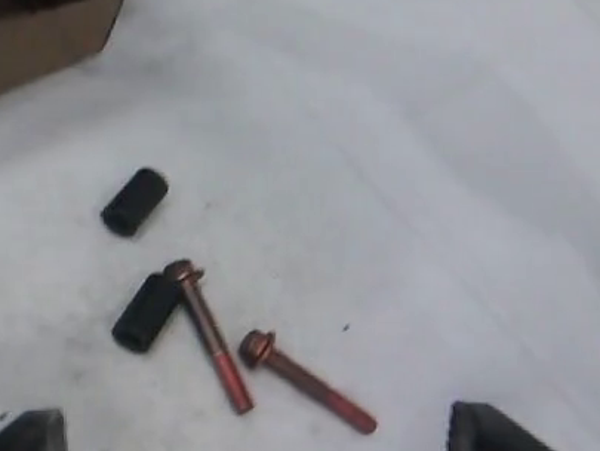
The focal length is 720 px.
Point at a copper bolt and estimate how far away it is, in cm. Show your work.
Location: (257, 347)
Edge pixels: (243, 339), (369, 413)
Size in the image = √((369 − 243)² + (413 − 339)²) = 146 px
Actual size ≈ 6.6 cm
Depth = focal length × actual size / size in the image = 720 × 6.6 / 146 = 32.5 cm
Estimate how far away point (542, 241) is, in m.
0.429
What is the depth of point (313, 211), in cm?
36.6
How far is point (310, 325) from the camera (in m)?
0.335
